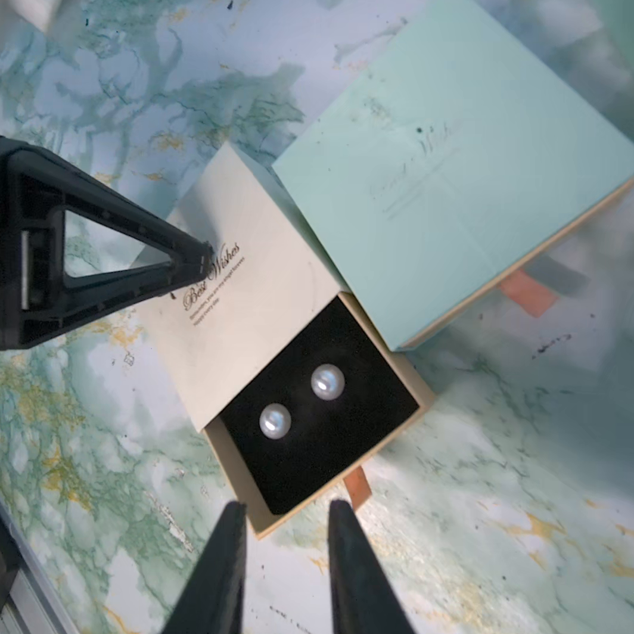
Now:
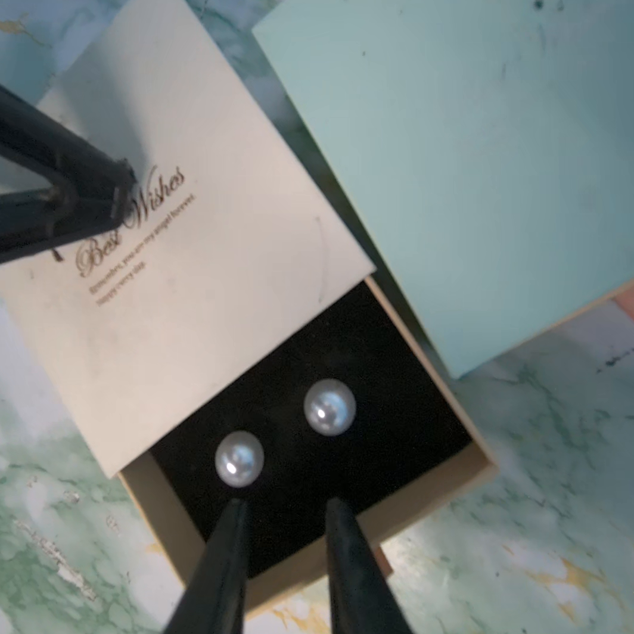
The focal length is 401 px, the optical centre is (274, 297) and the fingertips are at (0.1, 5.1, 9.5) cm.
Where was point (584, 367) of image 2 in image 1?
[522, 355]
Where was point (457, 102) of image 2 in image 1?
[380, 188]
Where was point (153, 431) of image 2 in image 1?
[222, 402]
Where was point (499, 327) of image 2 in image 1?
[417, 316]
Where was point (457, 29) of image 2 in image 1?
[377, 149]
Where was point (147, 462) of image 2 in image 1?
[219, 424]
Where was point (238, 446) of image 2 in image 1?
[274, 412]
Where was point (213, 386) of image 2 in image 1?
[255, 370]
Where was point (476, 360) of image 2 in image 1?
[405, 339]
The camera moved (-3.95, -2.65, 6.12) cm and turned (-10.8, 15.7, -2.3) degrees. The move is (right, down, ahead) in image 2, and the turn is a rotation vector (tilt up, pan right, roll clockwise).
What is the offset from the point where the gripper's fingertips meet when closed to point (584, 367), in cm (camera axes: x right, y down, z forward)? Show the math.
Same point in image 1: (522, 355)
Lens distortion: small
With the camera's turn undone = (522, 355) rotated by (10.8, -15.7, 2.3) degrees = (387, 283)
Disparity in x = 387 − 584 = -197 px
Pixels from centre = 387 − 274 = 113 px
Depth = (focal length × move right − pixels from centre × move ahead) ÷ disparity = (401 × (-3.95) − 113 × 6.12) ÷ (-197) = (-1583.95 − 691.56) ÷ (-197) = -2275.51 ÷ (-197) = 11.6 cm
Right of the camera = (x − centre x) × depth ÷ focal length = (584 − 274) × 11.6 ÷ 401 = 9.0 cm
Down from the camera = (y − centre y) × depth ÷ focal length = (367 − 297) × 11.6 ÷ 401 = 2.0 cm
From the fingertips = (right, down, depth) − fingertips = (9.0, 2.0, 11.6) − (0.1, 5.1, 9.5) = (8.9, -3.1, 2.1) cm
Between the fingers? no
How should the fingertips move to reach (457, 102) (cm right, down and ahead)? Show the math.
Same point in image 1: (380, 188)
Lens distortion: small
With the camera's turn undone = (380, 188) rotated by (10.8, -15.7, 2.3) degrees = (277, 109)
Disparity in x = 277 − 457 = -180 px
Pixels from centre = 277 − 274 = 3 px
Depth = (focal length × move right − pixels from centre × move ahead) ÷ disparity = (401 × (-3.95) − 3 × 6.12) ÷ (-180) = (-1583.95 − 18.36) ÷ (-180) = -1602.31 ÷ (-180) = 8.9 cm
Right of the camera ≈ 4.0 cm
Down from the camera ≈ -4.0 cm
From the fingertips = (right, down, depth) − fingertips = (4.0, -4.0, 8.9) − (0.1, 5.1, 9.5) = (3.9, -9.1, -0.6) cm
Between the fingers? no
